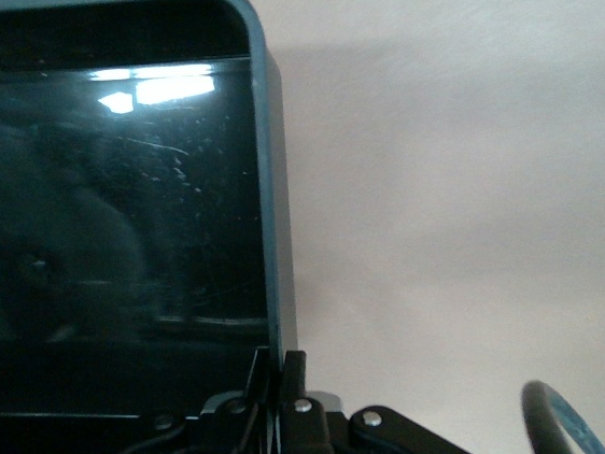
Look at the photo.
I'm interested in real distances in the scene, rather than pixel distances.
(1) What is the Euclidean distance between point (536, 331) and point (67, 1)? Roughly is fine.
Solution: Best guess: 31cm.
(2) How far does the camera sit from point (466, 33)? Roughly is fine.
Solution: Its depth is about 22cm.
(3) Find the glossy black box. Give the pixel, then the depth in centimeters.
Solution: (271, 198), 13cm
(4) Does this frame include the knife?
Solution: No.
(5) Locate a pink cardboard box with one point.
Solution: I can't see the pink cardboard box here.
